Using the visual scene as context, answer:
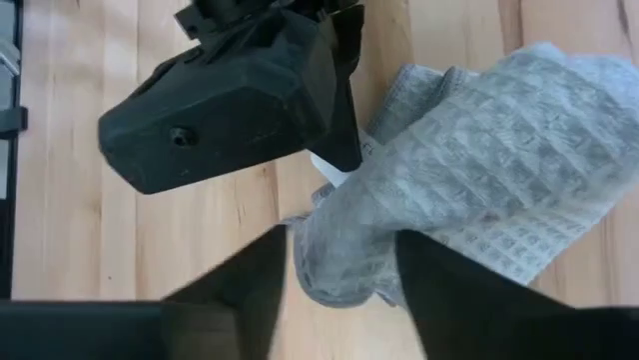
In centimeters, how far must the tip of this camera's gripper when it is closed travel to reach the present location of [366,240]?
0.7

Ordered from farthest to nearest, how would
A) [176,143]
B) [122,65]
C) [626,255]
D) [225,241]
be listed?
[122,65] → [225,241] → [626,255] → [176,143]

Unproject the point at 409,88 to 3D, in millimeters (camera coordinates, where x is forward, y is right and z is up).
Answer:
(187, 54, 54)

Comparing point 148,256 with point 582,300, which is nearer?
point 582,300

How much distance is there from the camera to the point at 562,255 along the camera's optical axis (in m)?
0.152

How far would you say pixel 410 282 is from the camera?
9.4 centimetres

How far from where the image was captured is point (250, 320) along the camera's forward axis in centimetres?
6.3

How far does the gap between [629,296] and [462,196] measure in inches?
4.40

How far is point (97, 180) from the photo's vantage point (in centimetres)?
29.8

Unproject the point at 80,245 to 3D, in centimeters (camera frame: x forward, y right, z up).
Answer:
(30.1, -22.2, -6.0)

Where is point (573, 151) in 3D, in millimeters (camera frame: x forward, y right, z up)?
(93, 74, 9)

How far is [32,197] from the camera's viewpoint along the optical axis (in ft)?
1.116

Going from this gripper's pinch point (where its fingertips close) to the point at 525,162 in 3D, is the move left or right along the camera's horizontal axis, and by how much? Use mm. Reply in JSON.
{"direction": "right", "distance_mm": 51}

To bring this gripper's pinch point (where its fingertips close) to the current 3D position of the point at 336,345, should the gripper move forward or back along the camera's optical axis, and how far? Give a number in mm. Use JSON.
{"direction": "forward", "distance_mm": 85}

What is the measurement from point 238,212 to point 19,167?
0.304 metres

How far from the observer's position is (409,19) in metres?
0.191

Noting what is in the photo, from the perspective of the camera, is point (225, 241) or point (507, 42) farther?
point (225, 241)

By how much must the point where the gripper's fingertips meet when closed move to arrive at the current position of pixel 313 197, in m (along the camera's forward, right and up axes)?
(0.097, -0.013, 0.008)

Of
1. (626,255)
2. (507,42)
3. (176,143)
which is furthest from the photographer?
(507,42)

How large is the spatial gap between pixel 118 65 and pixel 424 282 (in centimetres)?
33.0

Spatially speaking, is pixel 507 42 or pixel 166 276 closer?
pixel 507 42

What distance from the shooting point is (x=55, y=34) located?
1.132 feet

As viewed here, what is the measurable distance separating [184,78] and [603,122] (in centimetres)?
11.3

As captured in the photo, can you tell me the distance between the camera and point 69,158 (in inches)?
12.53

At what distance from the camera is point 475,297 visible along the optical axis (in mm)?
64

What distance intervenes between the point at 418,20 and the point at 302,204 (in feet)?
0.432

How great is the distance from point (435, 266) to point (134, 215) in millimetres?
268
